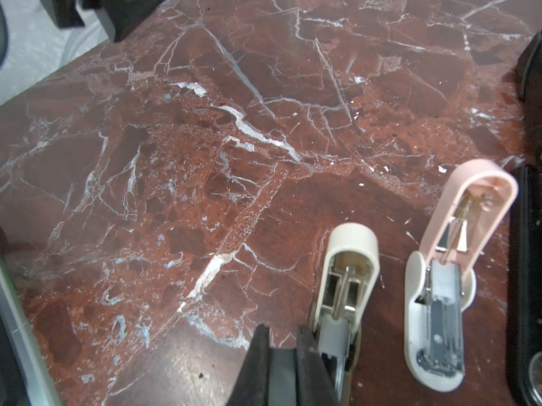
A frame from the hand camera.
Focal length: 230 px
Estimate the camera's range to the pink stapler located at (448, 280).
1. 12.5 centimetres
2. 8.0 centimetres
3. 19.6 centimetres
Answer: 1.
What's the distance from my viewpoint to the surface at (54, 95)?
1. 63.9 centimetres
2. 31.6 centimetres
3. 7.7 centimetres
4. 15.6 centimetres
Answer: 2.
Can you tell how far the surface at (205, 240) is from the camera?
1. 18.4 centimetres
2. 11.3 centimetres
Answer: 1.
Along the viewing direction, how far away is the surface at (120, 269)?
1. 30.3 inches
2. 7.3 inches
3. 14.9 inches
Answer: 2.
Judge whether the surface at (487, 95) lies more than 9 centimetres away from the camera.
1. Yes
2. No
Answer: 1.
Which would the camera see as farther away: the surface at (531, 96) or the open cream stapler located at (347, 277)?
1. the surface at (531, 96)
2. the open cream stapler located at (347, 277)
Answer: 1.
